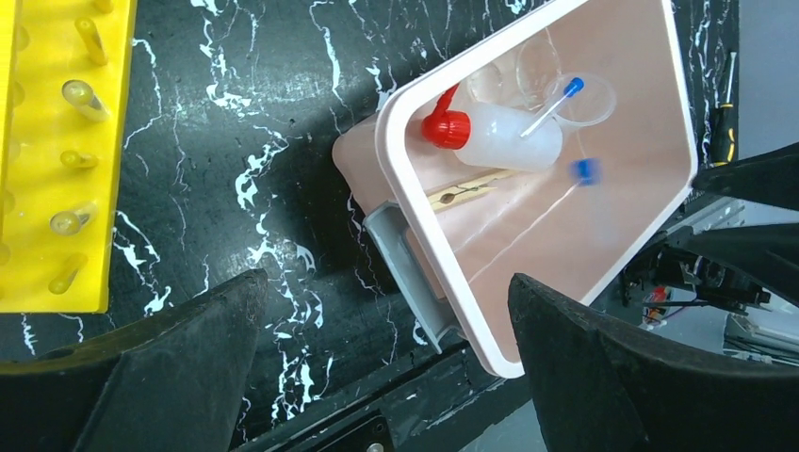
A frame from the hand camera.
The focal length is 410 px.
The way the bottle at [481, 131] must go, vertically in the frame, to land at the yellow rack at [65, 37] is up.
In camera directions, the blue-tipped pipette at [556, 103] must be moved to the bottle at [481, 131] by 7.5 centimeters left, 3.1 centimeters down and 1.8 centimeters back.
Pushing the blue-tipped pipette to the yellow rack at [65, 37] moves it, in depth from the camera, closer
